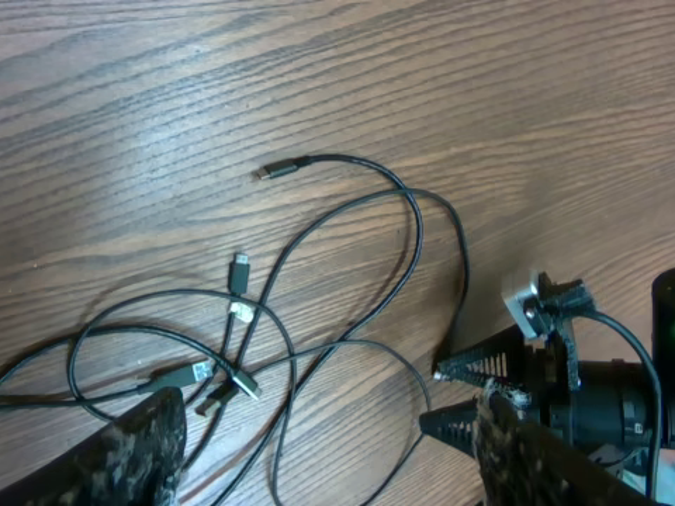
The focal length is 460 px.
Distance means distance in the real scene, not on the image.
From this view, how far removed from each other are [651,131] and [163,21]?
20.06 inches

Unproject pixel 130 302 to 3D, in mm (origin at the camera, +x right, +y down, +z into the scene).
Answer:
(-135, 32, 296)

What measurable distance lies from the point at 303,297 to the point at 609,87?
0.38 meters

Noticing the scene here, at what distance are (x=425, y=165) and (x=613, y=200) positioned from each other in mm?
256

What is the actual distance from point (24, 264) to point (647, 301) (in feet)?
2.08

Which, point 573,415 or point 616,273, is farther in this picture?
point 616,273

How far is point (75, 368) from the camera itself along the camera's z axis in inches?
11.40

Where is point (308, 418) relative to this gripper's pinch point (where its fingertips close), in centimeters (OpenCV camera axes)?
(-2.3, 10.0, 27.5)

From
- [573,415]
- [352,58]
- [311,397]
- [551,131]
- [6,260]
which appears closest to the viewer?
[6,260]

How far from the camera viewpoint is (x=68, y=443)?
0.29 meters

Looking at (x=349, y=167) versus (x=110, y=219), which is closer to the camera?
(x=110, y=219)

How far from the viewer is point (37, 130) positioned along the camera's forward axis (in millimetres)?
261

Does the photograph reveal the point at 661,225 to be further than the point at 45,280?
Yes

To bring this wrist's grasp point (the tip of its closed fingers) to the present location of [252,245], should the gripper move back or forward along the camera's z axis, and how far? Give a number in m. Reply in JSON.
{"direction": "forward", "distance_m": 0.232}

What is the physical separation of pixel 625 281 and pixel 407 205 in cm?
32.2

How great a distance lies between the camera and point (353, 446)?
39.5 centimetres

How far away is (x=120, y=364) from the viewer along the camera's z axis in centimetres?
30.1

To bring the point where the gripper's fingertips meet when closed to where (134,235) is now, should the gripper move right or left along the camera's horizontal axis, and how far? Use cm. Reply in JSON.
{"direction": "left", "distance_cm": 12.9}

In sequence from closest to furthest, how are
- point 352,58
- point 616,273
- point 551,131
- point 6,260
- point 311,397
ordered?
point 6,260 < point 352,58 < point 311,397 < point 551,131 < point 616,273

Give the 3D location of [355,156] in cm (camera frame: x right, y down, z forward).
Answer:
(1.3, -7.4, 35.0)

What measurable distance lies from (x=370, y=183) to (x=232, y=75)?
5.05 inches

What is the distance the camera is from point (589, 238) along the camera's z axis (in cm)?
48.7

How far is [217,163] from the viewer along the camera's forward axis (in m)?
0.31

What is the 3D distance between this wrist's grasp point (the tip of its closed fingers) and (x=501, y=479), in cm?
3.4

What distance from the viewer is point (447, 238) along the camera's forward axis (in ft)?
1.32

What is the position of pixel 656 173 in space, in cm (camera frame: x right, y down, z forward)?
(36.6, -9.1, 52.0)

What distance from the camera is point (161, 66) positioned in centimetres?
28.3
